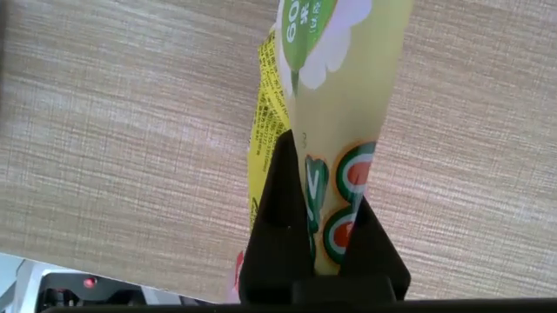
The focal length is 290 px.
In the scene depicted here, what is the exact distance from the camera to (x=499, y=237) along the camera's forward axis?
204 millimetres

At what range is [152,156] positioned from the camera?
0.206 m

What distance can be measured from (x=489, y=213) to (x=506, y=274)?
49 millimetres

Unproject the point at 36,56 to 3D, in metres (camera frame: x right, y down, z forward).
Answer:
(-0.170, -0.070, 0.198)

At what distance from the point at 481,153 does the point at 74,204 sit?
29.9 centimetres

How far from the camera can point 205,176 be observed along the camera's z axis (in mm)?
206

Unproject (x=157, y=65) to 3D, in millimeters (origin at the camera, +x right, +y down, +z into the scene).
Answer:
(-83, -62, 196)

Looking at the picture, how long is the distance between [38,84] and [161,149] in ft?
0.325

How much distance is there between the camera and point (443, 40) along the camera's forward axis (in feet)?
0.608

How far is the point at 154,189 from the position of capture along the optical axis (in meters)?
0.209

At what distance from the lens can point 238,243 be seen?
211mm

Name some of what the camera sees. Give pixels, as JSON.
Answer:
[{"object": "snack bag", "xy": [335, 103]}]

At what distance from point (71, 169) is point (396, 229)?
0.244m

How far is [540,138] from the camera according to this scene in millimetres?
194

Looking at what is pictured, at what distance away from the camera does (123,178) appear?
0.687ft
